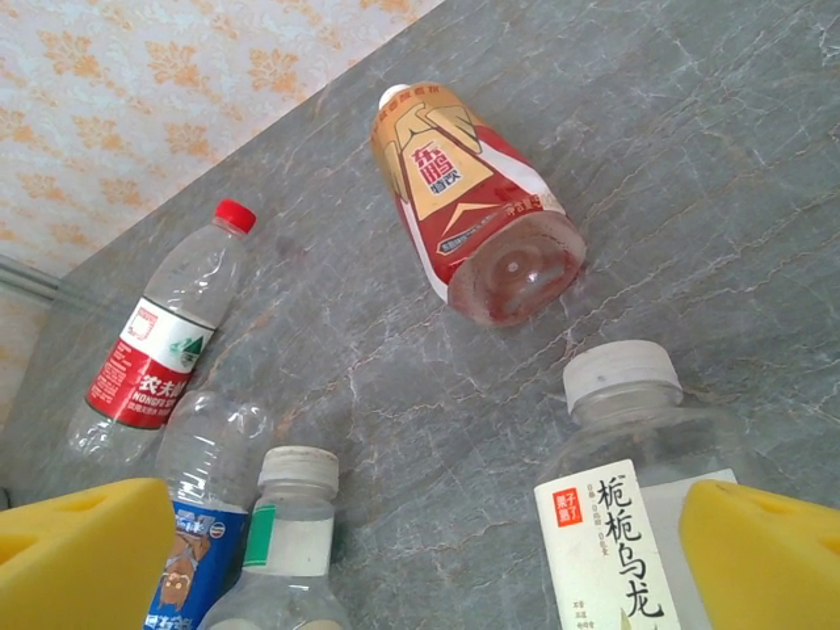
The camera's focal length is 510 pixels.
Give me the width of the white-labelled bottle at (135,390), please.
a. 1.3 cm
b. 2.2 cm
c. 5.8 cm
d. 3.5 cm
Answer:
c
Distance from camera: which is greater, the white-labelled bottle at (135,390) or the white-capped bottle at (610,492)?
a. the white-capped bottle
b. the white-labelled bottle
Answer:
b
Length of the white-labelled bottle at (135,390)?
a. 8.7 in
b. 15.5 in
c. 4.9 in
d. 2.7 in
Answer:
a
